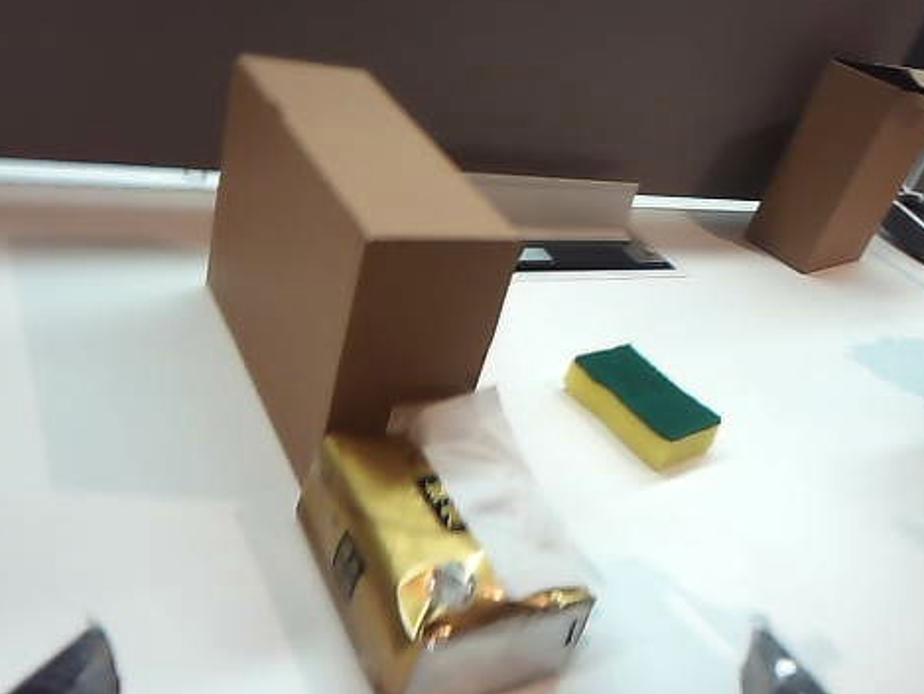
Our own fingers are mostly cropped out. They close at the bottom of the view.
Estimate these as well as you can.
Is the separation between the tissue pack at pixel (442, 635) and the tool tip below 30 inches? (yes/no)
yes
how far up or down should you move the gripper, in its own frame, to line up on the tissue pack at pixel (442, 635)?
9.3 inches down
